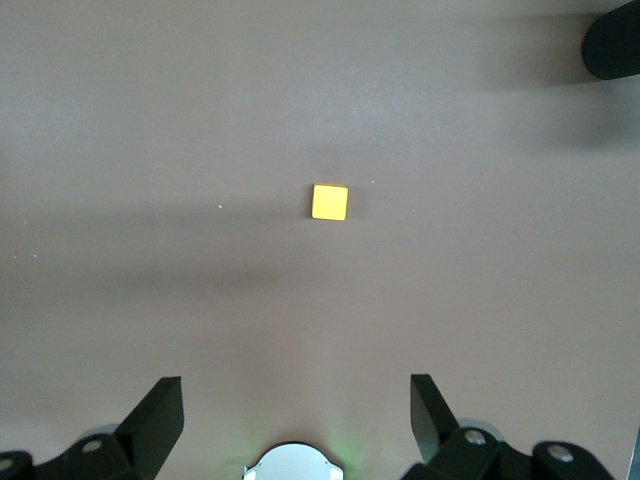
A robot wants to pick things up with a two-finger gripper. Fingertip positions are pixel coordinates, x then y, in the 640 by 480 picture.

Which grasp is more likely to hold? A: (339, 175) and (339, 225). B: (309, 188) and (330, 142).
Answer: A

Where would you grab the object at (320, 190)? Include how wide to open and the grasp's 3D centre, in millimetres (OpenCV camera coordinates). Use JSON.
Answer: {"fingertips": [[306, 199], [351, 200]], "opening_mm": 69, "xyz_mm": [10, -65, 608]}

